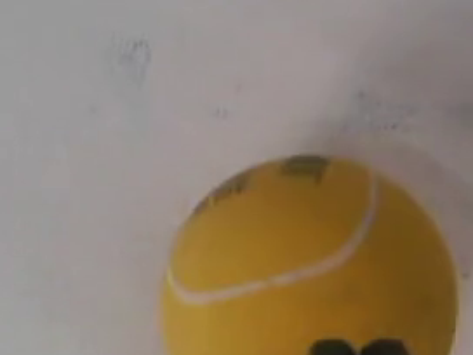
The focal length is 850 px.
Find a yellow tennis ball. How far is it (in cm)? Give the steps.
Position in the image: (306, 249)
Opposite edges: (164, 332), (444, 243)
Size in pixels = sqrt((444 - 164)**2 + (332 - 243)**2) = 294 px
True size ~ 5.7 cm
Depth = focal length * true size / size in pixels = 850 * 5.7 / 294 = 16.5 cm
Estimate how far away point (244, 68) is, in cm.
21.8
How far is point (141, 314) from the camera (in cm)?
19.8
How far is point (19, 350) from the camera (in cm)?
19.3
